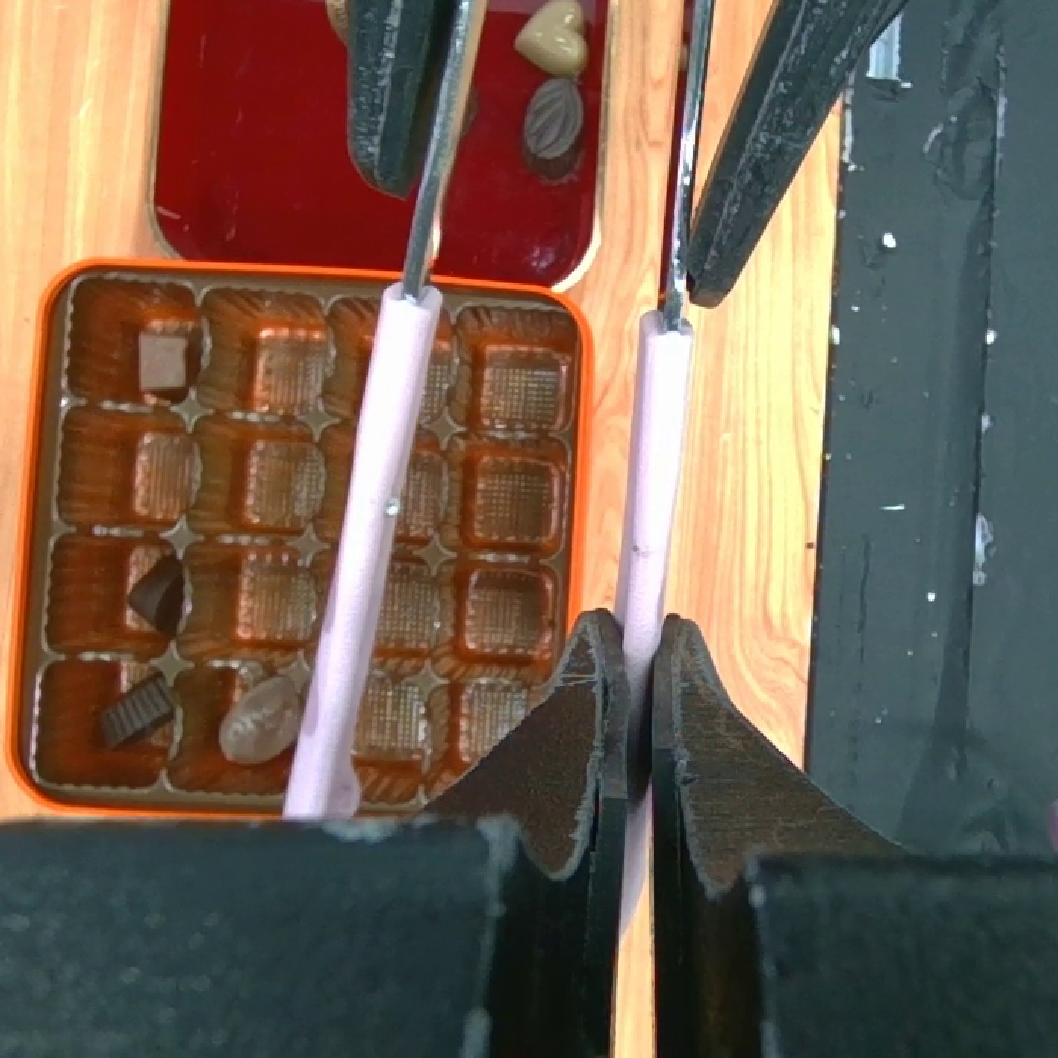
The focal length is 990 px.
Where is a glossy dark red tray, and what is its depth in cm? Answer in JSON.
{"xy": [261, 197], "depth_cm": 37.9}
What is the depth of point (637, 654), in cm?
12.3
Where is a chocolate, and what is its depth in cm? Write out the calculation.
Position in the image: (550, 140)
Opposite edges: (546, 179), (559, 78)
Apparent span = √((559 - 546)² + (179 - 78)²) = 102 px
Real span ≈ 3.7 cm
Depth = focal length × real span / apparent span = 990 × 3.7 / 102 = 35.9 cm
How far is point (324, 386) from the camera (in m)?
0.37
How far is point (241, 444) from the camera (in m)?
0.36
